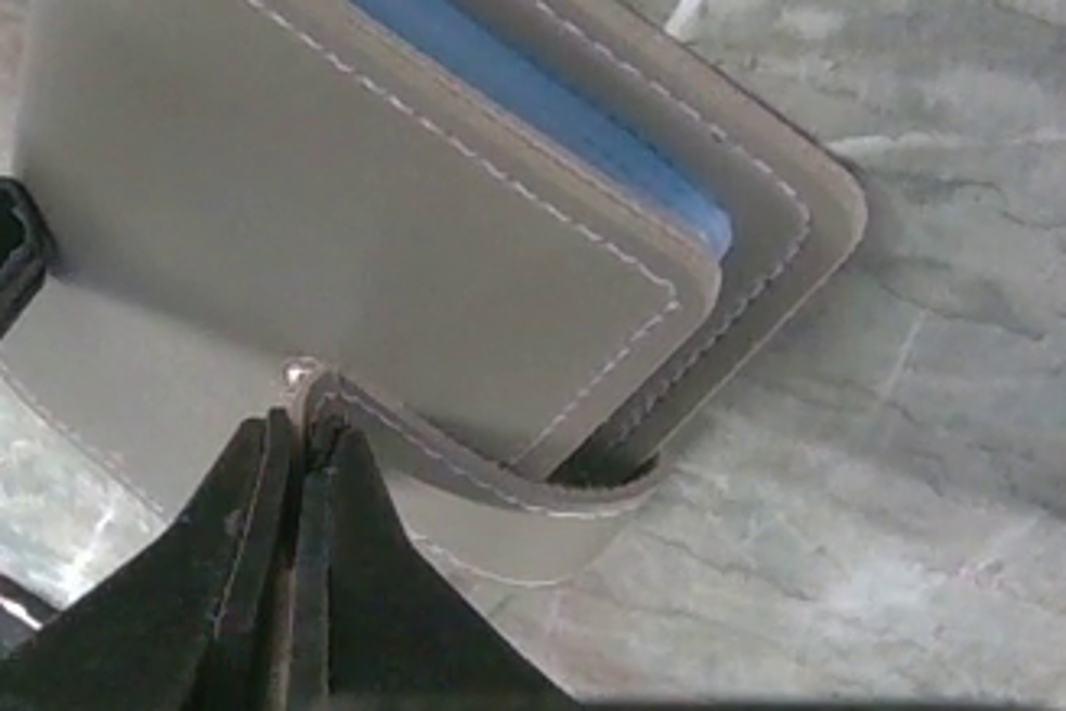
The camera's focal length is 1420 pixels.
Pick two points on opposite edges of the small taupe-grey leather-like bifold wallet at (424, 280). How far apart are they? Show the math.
Physical size ≈ 7.9 cm
Edges: (35, 10), (662, 445)
Size in the image = √((662 − 35)² + (445 − 10)²) = 763 px
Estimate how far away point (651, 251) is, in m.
0.121
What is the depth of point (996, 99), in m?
0.108
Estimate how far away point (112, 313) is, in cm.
17.6
